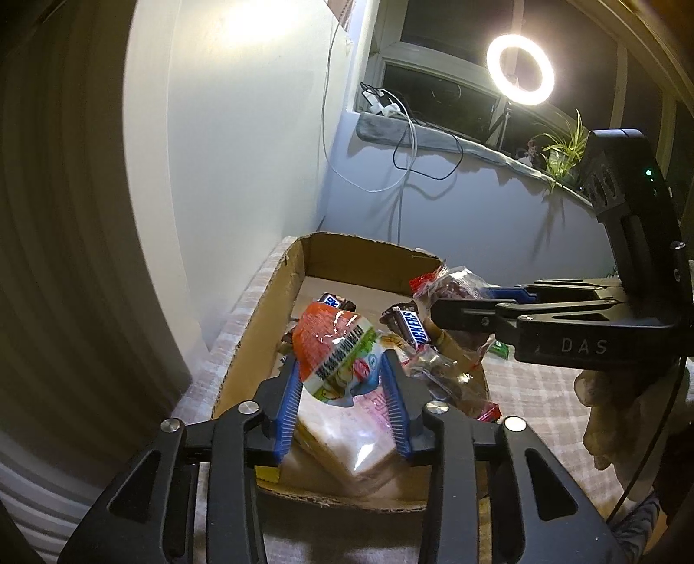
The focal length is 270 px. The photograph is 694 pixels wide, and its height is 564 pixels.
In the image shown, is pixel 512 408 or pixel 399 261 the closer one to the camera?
pixel 512 408

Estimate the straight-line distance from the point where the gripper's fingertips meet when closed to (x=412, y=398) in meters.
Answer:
0.055

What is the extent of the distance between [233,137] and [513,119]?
5.125 feet

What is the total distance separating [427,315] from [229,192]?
19.4cm

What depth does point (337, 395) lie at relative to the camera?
0.099m

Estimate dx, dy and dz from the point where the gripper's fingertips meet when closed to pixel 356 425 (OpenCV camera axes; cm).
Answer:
(1.0, 5.3, 2.2)

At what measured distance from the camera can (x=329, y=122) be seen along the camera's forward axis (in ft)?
1.663

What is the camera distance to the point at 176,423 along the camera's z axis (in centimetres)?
6.2

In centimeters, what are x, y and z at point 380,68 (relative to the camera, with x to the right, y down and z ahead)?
(19.7, -112.3, 102.9)

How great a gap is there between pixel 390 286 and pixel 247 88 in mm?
268

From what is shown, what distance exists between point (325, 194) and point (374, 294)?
1.537 ft

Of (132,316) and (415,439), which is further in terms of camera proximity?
(132,316)

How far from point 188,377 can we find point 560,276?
109.6cm

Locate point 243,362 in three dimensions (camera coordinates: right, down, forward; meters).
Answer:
(-0.063, 0.049, 0.159)

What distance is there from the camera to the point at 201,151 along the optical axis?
15.3 cm

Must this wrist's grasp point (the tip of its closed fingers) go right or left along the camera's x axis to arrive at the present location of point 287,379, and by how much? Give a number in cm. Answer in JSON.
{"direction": "left", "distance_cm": 2.0}

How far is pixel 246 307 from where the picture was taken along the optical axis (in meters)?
0.279

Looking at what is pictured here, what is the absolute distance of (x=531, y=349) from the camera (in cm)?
8.0

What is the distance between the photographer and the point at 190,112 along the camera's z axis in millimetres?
123

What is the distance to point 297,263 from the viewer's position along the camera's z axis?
11.23 inches

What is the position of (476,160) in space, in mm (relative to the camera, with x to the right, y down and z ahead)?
(373, -348, 613)

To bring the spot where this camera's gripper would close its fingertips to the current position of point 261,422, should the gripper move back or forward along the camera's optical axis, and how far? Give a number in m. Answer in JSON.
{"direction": "back", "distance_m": 0.058}

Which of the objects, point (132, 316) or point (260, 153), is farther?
point (260, 153)

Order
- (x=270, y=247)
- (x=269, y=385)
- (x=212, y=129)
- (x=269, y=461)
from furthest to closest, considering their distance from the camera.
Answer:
(x=270, y=247)
(x=212, y=129)
(x=269, y=385)
(x=269, y=461)

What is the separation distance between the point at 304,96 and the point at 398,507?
0.453 metres

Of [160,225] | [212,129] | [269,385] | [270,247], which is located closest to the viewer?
[269,385]

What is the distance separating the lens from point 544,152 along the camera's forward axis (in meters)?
0.585
